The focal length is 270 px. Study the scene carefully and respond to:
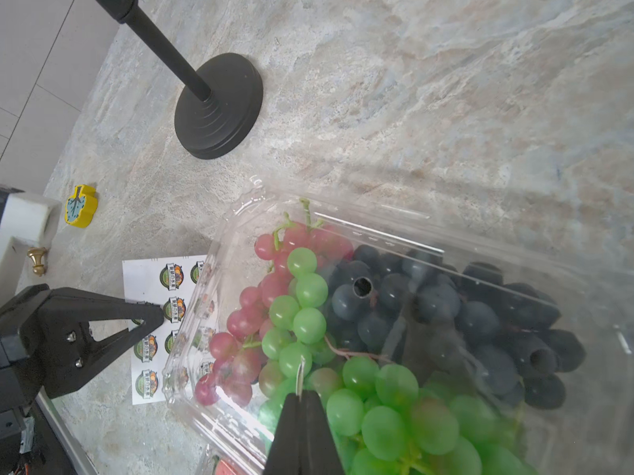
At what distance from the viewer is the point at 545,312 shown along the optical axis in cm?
12.5

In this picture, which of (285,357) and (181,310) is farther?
(181,310)

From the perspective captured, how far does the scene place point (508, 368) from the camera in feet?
0.377

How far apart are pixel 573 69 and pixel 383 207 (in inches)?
5.68

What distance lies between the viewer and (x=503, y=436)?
114 mm

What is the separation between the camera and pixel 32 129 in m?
0.441

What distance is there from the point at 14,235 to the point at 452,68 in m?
0.342

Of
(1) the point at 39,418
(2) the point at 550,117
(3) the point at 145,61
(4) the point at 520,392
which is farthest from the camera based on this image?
(3) the point at 145,61

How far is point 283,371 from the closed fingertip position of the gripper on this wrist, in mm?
49

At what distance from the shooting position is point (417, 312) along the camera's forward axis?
0.437 ft

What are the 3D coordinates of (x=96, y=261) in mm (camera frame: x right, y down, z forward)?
(-295, 30, 335)

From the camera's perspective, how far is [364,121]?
0.242 metres

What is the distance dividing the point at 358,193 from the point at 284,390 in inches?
5.94

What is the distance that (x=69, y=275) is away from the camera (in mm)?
350

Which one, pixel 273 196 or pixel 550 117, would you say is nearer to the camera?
pixel 550 117

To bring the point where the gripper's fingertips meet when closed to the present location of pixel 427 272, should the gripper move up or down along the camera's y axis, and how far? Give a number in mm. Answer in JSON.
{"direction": "up", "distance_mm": 38}

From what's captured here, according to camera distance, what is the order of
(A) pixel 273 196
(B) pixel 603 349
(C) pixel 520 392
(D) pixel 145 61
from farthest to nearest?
1. (D) pixel 145 61
2. (A) pixel 273 196
3. (B) pixel 603 349
4. (C) pixel 520 392

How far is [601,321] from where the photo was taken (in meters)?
0.158

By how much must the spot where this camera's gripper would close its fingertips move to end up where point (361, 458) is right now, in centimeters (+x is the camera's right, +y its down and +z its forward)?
(2.5, 3.4, 2.1)

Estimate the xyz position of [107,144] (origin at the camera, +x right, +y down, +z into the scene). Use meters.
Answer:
(-0.315, -0.130, 0.387)

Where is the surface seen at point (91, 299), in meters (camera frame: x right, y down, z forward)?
(-0.186, 0.048, 0.205)

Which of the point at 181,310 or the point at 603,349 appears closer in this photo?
the point at 603,349

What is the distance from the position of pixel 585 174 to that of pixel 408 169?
0.102 m

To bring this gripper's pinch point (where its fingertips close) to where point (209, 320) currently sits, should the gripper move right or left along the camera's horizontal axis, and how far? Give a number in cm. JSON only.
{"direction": "left", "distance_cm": 9.9}

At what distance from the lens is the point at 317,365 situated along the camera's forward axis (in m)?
0.137

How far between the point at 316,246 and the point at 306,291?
0.034m
